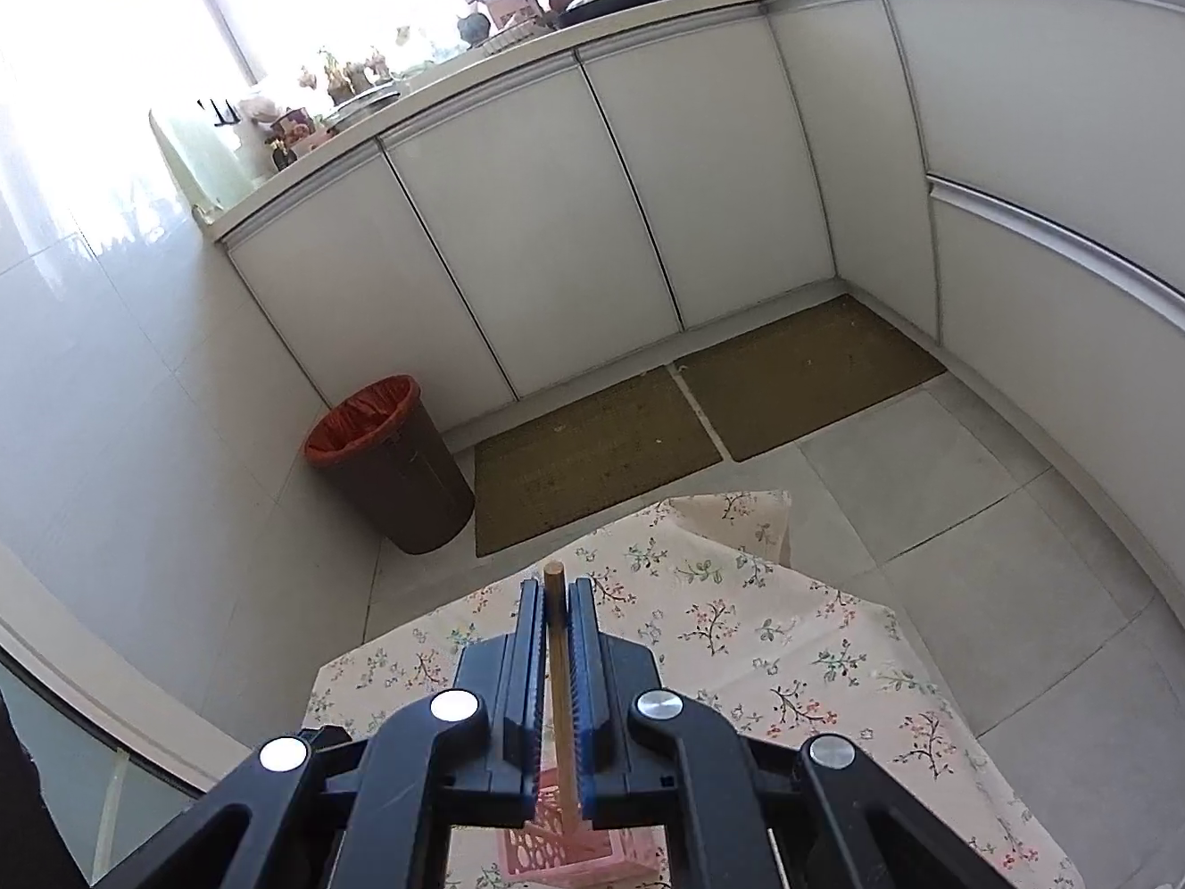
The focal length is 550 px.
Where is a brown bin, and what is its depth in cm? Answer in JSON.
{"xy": [380, 448], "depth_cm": 94.2}
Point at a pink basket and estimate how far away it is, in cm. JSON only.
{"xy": [544, 855], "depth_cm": 27.3}
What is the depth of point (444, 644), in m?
0.54
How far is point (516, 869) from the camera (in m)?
0.26
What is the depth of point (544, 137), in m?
0.90
